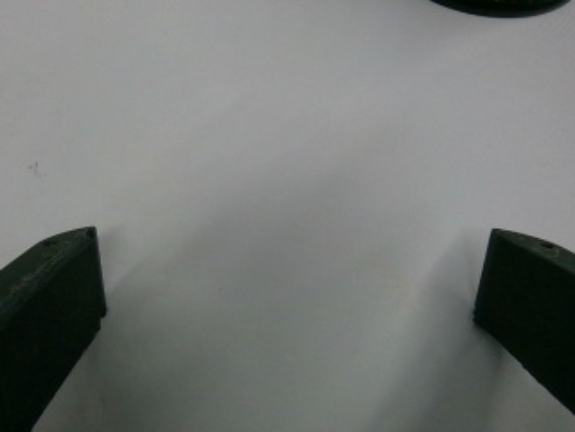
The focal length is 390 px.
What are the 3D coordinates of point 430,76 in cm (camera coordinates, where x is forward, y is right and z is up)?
(13.8, 4.9, 4.8)

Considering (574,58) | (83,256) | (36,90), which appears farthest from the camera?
(574,58)

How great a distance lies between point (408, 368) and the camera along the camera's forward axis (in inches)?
3.76

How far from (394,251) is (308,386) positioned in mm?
42

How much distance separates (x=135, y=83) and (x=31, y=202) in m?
0.052

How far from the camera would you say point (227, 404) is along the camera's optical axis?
0.089 meters

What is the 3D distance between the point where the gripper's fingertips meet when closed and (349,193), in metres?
0.023

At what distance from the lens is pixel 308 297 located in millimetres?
101

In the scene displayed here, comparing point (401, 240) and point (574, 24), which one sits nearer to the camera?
point (401, 240)

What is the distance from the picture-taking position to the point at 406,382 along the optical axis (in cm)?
9.4

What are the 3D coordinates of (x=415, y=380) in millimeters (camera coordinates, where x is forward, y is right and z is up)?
(94, 30, -39)

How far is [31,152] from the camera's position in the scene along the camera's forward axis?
114 mm

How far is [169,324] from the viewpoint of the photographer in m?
0.095

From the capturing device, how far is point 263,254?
10.5 centimetres

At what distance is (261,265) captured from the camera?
0.104m

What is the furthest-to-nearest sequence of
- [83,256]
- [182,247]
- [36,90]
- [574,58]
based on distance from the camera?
[574,58]
[36,90]
[182,247]
[83,256]

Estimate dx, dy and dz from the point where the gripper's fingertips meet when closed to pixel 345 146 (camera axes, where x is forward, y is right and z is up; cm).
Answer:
(0.8, 1.8, 2.9)

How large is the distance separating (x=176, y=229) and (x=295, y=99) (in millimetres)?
58

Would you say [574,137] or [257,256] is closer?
[257,256]

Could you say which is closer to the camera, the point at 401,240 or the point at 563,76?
the point at 401,240

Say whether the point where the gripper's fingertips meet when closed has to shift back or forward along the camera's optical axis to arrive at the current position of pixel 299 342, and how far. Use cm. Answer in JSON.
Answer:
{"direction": "back", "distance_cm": 1.8}

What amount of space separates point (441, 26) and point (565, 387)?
0.128m

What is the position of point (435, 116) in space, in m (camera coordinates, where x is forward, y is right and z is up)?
(0.130, 0.047, 0.032)

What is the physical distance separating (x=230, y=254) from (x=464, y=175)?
0.073 meters

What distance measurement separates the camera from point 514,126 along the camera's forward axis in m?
0.130

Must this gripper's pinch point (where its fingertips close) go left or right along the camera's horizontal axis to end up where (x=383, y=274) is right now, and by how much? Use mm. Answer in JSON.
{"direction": "right", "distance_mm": 25}

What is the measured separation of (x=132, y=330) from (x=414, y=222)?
0.081 m
